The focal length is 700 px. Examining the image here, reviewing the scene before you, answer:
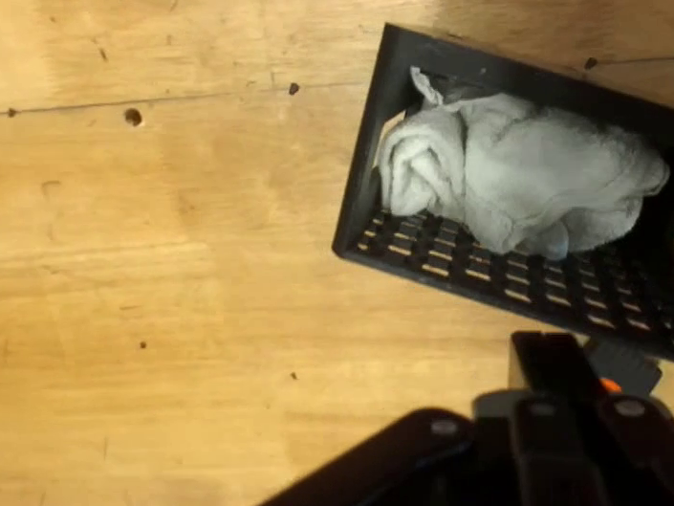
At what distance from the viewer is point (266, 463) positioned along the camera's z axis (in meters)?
0.436

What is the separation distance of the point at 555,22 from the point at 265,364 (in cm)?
24.4

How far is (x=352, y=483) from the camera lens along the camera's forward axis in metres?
0.104

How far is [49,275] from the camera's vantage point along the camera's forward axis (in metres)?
0.432

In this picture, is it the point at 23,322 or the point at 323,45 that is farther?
the point at 23,322

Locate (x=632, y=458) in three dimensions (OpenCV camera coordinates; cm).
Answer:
(4.6, 3.2, 10.4)

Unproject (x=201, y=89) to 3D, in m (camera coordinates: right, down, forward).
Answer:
(-0.069, -0.084, 0.376)

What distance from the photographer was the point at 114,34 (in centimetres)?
37.8

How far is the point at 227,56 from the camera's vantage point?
36.7 centimetres

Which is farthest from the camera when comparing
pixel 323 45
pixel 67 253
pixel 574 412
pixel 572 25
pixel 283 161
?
pixel 67 253

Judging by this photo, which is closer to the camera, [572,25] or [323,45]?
[572,25]

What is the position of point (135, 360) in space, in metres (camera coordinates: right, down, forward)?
(-0.120, 0.065, 0.436)

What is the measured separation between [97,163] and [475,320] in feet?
0.734

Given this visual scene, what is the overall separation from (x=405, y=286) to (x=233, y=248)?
0.321 ft

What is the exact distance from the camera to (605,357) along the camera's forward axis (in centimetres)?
32.9

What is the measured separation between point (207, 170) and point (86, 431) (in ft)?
0.638

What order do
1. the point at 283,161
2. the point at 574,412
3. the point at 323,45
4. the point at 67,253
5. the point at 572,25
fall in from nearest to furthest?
the point at 574,412
the point at 572,25
the point at 323,45
the point at 283,161
the point at 67,253

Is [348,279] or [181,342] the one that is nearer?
[348,279]

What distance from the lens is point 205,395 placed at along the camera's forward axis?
1.417 ft

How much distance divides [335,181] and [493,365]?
134 mm

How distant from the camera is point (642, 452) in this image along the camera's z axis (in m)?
0.105

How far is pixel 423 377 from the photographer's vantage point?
0.394 m

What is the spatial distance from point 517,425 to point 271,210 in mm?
282
